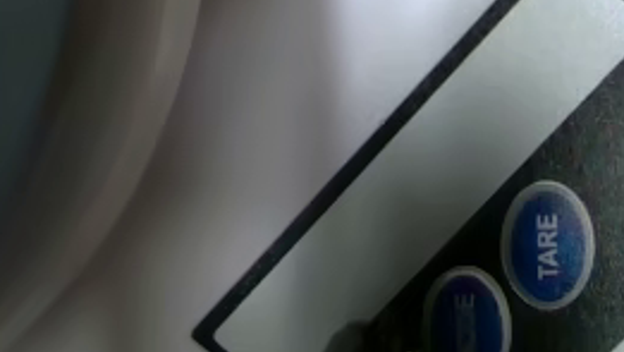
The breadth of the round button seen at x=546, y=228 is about 11 mm.
